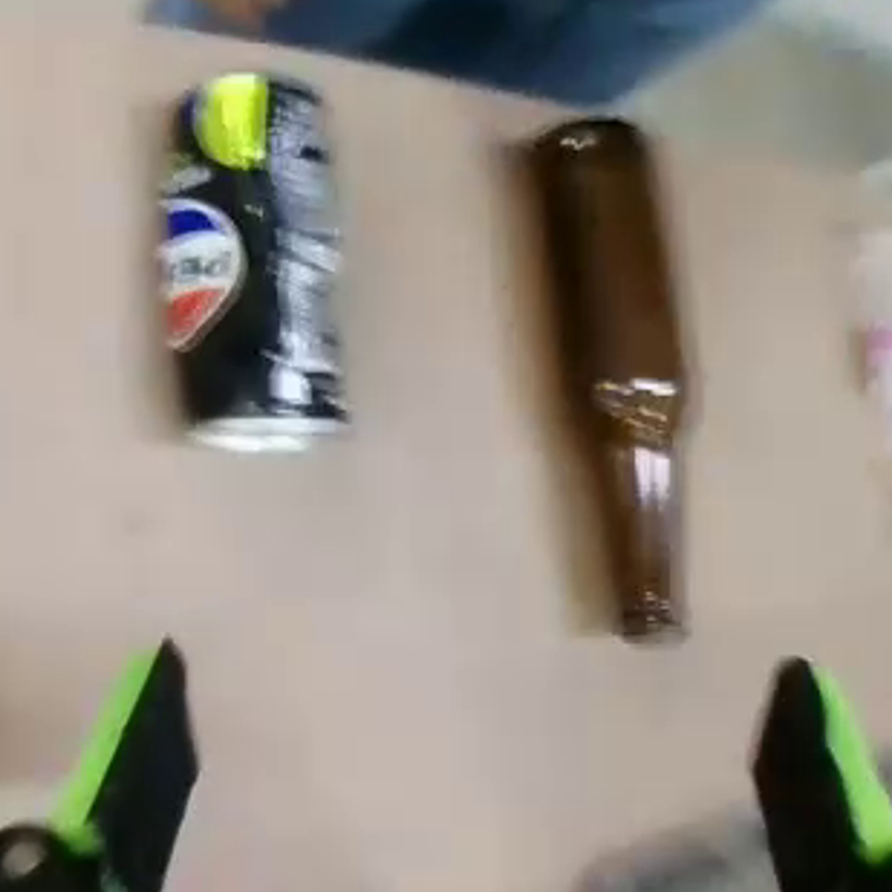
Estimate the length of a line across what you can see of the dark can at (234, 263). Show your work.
True size ≈ 5.7 cm
Endpoints: (156, 267), (338, 259)
Size in the image = √((338 − 156)² + (267 − 259)²) = 182 px
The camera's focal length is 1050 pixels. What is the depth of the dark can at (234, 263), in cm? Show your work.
Depth = focal length × true size / size in the image = 1050 × 5.7 / 182 = 32.9 cm
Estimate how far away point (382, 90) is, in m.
0.394
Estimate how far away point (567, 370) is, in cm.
40.1
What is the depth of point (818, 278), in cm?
50.1
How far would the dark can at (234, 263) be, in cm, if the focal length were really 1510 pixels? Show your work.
Depth = focal length × true size / size in the image = 1510 × 5.7 / 182 = 47.3 cm
